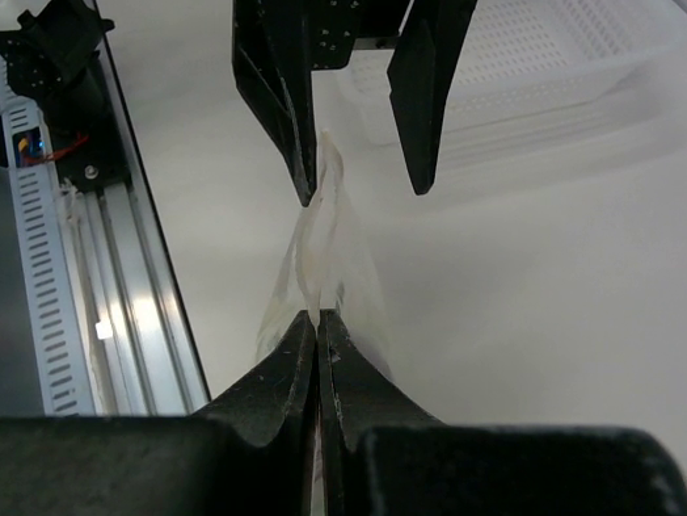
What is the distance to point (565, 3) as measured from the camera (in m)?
0.613

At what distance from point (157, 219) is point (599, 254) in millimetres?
437

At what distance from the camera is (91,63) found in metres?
0.571

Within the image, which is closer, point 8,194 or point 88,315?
point 88,315

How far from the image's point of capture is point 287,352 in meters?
0.110

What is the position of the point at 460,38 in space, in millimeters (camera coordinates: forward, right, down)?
(218, 50, -93)

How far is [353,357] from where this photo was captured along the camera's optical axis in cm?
10.7

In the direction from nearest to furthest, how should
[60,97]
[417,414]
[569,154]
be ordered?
[417,414] < [60,97] < [569,154]

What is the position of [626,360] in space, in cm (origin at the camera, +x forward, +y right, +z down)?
(45.4, 24.8, 9.0)

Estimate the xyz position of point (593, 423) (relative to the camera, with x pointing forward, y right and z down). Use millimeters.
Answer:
(430, 207, 137)

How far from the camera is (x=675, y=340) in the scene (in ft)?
1.520

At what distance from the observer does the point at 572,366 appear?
1.479 ft

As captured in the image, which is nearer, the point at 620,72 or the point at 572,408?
the point at 572,408

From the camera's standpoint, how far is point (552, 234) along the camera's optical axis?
509 mm

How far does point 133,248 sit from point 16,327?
4.85 inches

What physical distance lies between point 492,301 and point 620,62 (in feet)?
0.819

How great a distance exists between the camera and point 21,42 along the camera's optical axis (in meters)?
0.420

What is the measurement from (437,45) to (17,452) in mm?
217

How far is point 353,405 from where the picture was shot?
83 millimetres

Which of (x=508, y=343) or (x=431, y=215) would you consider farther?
(x=431, y=215)

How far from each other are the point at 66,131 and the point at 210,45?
201 millimetres

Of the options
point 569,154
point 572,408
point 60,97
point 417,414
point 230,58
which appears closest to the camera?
point 417,414

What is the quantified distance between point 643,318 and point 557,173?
166 millimetres
